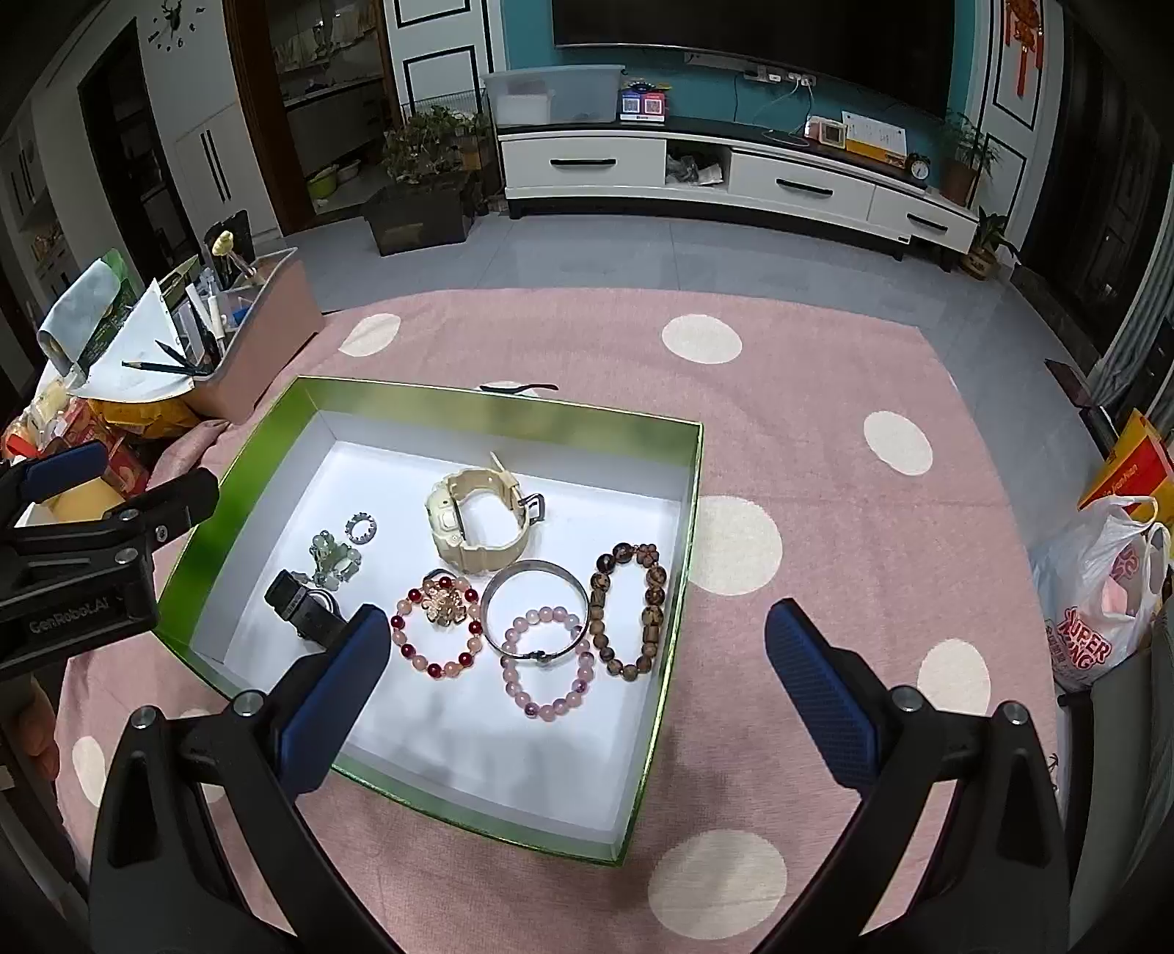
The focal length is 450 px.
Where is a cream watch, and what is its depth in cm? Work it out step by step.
Location: (446, 498)
Opposite edges: (443, 559), (515, 477)
Size in pixels = sqrt((515 - 443)^2 + (559 - 477)^2) = 109 px
True size: about 6.4 cm
Distance = focal length * true size / size in pixels = 450 * 6.4 / 109 = 26.4 cm
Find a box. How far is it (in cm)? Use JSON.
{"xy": [450, 750], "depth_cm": 19.8}
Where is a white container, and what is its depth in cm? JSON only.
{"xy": [585, 94], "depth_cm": 115.0}
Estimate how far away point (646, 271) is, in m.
1.301
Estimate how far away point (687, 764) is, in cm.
19.1
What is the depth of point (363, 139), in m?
2.409
